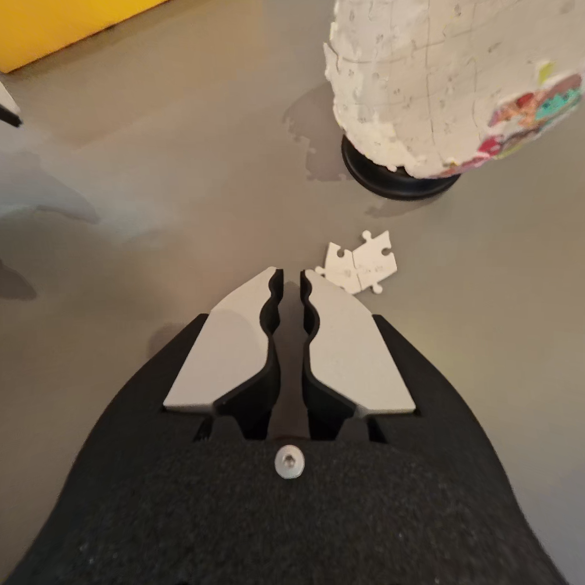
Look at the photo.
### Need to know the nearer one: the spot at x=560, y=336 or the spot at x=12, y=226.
the spot at x=560, y=336

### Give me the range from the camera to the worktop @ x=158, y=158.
19.5cm

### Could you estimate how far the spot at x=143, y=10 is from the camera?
23.5cm

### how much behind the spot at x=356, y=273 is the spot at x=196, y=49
5.9cm

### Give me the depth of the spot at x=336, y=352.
7.8cm

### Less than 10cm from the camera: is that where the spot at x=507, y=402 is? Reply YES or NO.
NO

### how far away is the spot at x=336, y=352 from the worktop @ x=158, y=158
21.0cm

